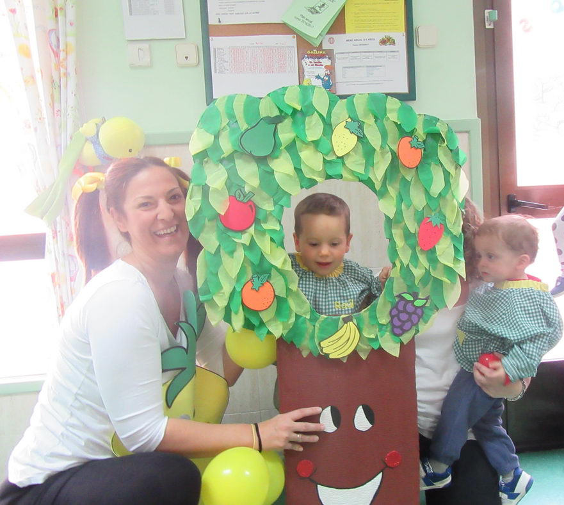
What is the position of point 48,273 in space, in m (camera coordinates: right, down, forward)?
(-0.72, 0.06, 1.54)

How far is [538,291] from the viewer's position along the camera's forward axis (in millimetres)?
1171

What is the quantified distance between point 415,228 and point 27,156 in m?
1.19

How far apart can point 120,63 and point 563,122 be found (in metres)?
1.61

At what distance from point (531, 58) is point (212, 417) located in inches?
65.3

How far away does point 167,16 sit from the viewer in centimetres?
159

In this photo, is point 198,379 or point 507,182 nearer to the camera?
point 198,379

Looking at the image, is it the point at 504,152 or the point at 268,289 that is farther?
the point at 504,152

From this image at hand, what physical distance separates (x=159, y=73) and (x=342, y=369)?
114 centimetres

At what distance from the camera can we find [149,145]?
1596 millimetres

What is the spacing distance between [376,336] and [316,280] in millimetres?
200

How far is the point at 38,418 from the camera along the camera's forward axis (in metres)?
1.05

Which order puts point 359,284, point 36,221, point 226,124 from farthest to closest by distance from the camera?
point 36,221 → point 359,284 → point 226,124

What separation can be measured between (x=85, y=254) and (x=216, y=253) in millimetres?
404

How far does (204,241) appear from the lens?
0.97 m

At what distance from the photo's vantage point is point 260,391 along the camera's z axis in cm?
172

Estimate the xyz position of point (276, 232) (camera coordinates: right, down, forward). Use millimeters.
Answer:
(-11, -40, 979)

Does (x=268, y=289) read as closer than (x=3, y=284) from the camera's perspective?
Yes

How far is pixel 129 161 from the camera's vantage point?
110cm

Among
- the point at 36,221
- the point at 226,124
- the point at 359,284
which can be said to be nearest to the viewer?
the point at 226,124

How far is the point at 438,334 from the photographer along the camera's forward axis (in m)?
1.26

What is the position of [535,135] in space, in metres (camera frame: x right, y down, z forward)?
(0.94, -0.43, 1.85)

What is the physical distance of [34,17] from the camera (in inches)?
58.7
